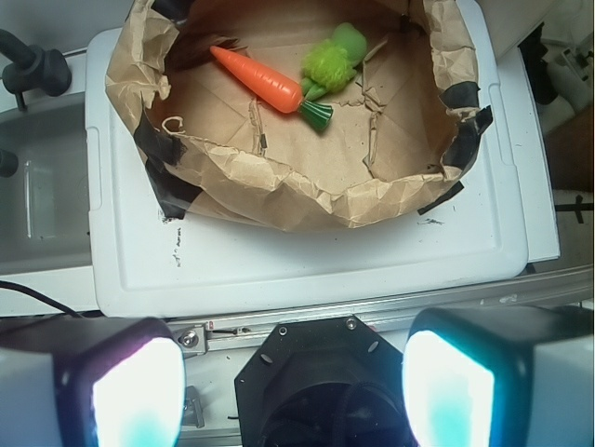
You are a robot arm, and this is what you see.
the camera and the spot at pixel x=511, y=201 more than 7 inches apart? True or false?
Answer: True
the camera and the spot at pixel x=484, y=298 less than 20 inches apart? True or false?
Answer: True
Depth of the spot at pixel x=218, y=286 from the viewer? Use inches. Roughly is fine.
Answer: 11 inches
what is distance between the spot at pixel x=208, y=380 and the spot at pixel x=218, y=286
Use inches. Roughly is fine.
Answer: 4 inches
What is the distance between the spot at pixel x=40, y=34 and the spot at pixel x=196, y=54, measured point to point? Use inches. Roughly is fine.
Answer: 7 inches
